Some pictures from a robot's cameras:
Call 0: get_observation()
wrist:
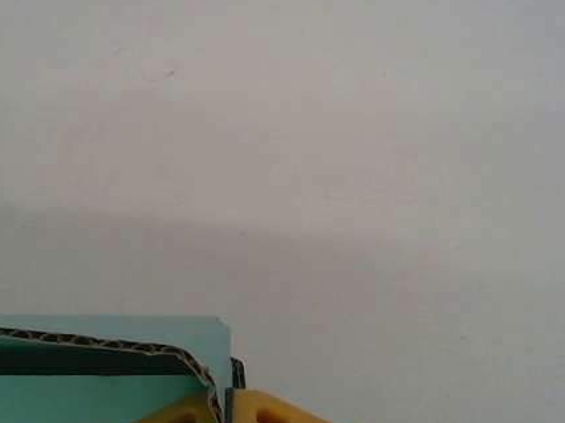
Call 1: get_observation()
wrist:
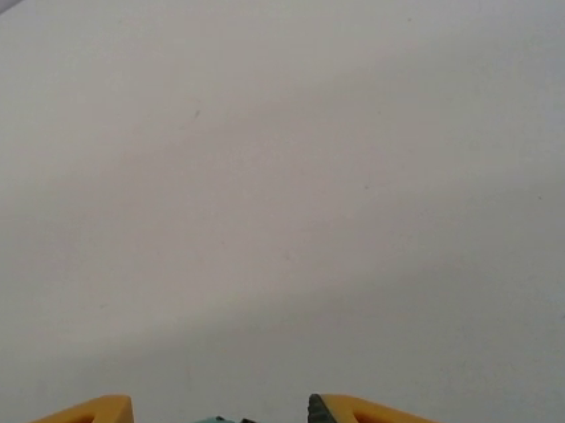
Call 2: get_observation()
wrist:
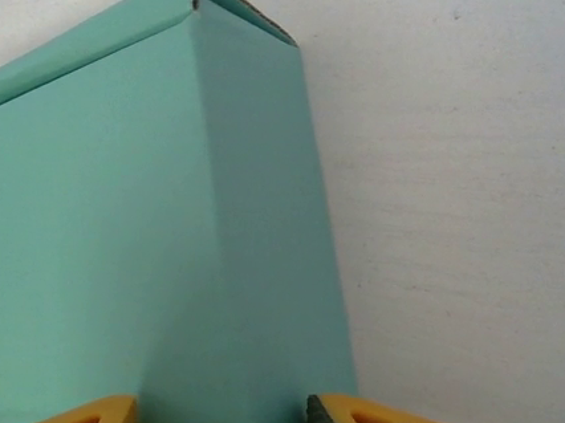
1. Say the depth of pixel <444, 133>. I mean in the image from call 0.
26.8 cm
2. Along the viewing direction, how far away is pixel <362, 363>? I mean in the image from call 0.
20.5 cm
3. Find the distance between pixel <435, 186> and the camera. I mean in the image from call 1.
20.1 cm
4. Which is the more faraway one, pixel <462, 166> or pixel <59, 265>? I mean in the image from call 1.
Pixel <59, 265>
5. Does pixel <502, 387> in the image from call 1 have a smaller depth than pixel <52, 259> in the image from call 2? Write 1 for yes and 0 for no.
0
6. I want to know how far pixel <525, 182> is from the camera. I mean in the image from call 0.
25.3 cm
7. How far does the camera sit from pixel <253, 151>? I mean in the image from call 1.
25.2 cm
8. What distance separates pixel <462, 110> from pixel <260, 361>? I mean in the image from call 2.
6.0 cm
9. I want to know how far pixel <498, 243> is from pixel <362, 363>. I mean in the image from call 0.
8.3 cm
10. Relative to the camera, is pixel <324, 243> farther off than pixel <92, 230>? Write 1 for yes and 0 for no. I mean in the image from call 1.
0
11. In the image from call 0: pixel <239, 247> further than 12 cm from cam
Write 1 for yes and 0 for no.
1
